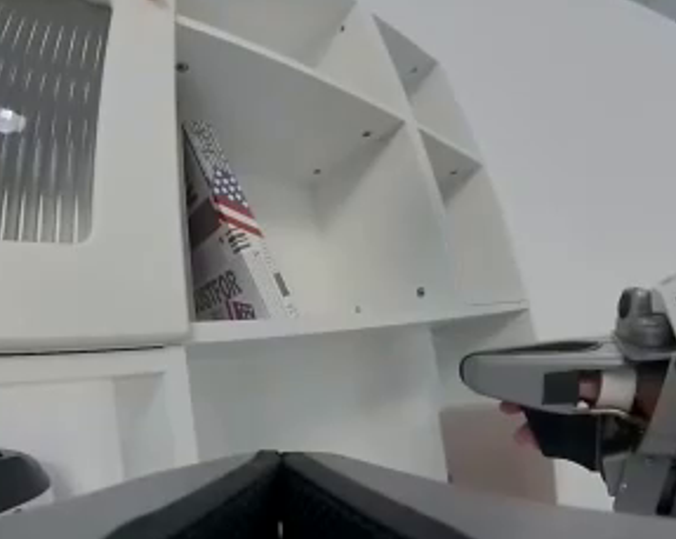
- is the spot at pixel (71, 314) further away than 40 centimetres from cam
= No.
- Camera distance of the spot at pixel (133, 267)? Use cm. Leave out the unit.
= 19.6
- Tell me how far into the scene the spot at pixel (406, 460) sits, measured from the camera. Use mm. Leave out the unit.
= 746
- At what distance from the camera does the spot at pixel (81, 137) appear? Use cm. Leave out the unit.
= 19.8
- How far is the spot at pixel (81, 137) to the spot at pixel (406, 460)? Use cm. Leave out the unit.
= 82.6
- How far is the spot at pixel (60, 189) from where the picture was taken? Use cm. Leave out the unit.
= 18.0
